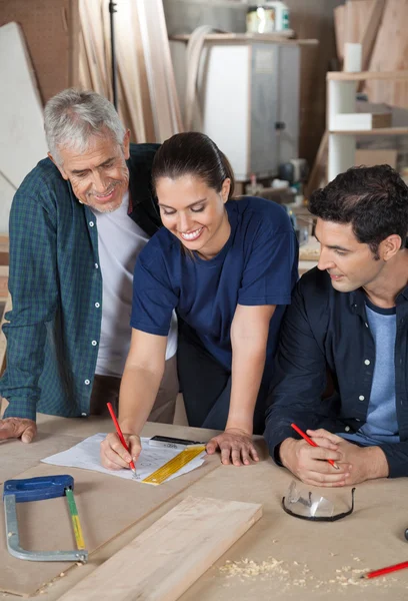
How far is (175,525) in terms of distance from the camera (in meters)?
1.53

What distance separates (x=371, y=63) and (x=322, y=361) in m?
5.93

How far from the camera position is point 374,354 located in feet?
6.42

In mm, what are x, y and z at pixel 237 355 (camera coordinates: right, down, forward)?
(85, 138, 2053)

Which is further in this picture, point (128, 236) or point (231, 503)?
point (128, 236)

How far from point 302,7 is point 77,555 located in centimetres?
677

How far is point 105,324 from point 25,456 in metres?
0.58

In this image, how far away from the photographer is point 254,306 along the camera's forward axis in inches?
80.4

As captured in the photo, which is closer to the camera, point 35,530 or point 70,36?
point 35,530

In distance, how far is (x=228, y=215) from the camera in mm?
2092

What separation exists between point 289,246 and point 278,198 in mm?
4369

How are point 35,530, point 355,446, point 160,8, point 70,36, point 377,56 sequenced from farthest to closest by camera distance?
1. point 377,56
2. point 160,8
3. point 70,36
4. point 355,446
5. point 35,530

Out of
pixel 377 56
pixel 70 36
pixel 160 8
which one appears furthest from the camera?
pixel 377 56

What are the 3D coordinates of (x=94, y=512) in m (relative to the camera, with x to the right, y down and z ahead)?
(-0.22, 0.43, 1.64)

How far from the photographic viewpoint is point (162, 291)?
6.85 feet

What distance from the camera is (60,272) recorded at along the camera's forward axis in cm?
223

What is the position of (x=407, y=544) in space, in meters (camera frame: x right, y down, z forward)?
(0.37, 0.45, 1.49)

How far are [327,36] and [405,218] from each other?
6.34 m

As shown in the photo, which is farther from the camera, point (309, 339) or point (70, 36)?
point (70, 36)

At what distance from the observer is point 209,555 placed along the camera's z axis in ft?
4.62

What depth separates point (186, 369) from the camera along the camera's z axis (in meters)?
2.49

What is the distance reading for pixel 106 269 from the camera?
7.89ft

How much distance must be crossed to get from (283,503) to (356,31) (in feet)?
21.0
